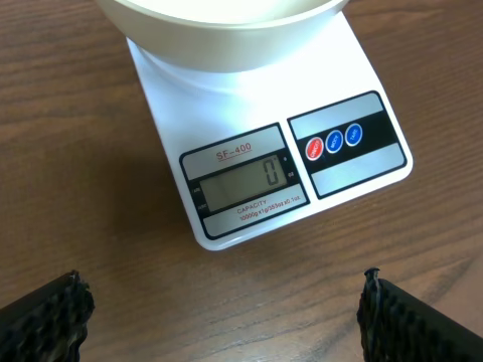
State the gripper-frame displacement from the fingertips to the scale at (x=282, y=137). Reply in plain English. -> The move is 3.5 centimeters right, 0.6 centimeters up and 12.8 centimeters forward.
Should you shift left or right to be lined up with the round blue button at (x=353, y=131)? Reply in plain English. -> Looks like right.
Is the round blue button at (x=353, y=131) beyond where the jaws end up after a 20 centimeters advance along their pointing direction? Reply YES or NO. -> NO.
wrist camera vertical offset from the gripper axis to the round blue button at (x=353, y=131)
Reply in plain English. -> Nudge it 0.8 centimeters up.
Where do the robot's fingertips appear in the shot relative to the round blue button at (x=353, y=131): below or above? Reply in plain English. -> In the shot, the robot's fingertips are below the round blue button at (x=353, y=131).
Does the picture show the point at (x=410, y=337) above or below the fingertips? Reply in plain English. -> In the picture, the point at (x=410, y=337) is below the fingertips.
